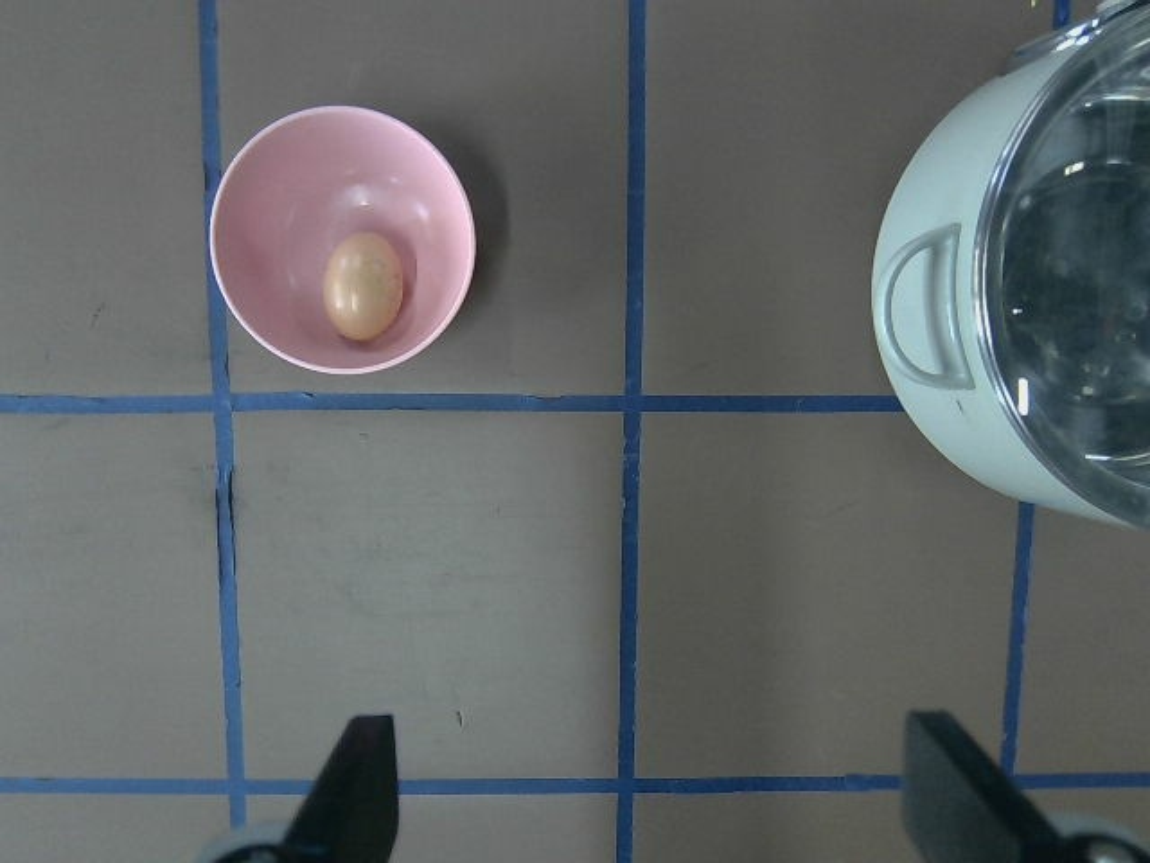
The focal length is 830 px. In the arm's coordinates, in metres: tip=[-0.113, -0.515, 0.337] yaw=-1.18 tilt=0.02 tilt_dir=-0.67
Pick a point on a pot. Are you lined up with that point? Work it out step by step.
Pot: at (953, 398)
Spot straight below the gripper: (593, 475)
Offset right in the picture ~ 0.159 m
Offset up in the picture ~ 0.051 m
Picture right, in the arm's axes = (cos(yaw), sin(yaw)) = (cos(-1.18), sin(-1.18)) = (0.381, -0.925)
Picture up, in the arm's axes = (-sin(yaw), cos(yaw)) = (0.925, 0.381)
Move = offset right * picture right + offset up * picture up = 0.159 * (0.381, -0.925) + 0.051 * (0.925, 0.381) = (0.108, -0.128) m
New position = tip + move = (-0.113, -0.515) + (0.108, -0.128) = (-0.005, -0.643) m
Distance to move = sqrt(0.108**2 + (-0.128)**2) = 0.167 m
Lined up (within 0.02 m)? 0.167 >= 0.02, so no
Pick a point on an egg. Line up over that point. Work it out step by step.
Egg: at (362, 286)
Spot straight below the gripper: (593, 475)
Offset right in the picture ~ -0.124 m
Offset up in the picture ~ 0.109 m
Picture right, in the arm's axes = (cos(yaw), sin(yaw)) = (cos(-1.18), sin(-1.18)) = (0.381, -0.925)
Picture up, in the arm's axes = (-sin(yaw), cos(yaw)) = (0.925, 0.381)
Move = offset right * picture right + offset up * picture up = -0.124 * (0.381, -0.925) + 0.109 * (0.925, 0.381) = (0.054, 0.156) m
New position = tip + move = (-0.113, -0.515) + (0.054, 0.156) = (-0.059, -0.359) m
Distance to move = sqrt(0.054**2 + 0.156**2) = 0.165 m
Already lined up (within 0.02 m)? 0.165 >= 0.02, so no
